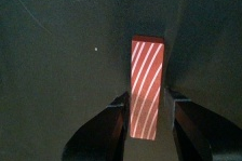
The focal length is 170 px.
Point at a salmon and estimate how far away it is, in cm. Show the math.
Position in the image: (148, 70)
Endpoints: (131, 87), (160, 88)
Apparent size = √((160 − 131)² + (88 − 87)²) = 29 px
Actual size ≈ 2.2 cm
Depth = focal length × actual size ÷ apparent size = 170 × 2.2 ÷ 29 = 12.9 cm
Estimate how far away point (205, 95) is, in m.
0.142
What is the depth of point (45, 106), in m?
0.173
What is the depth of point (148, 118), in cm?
14.0
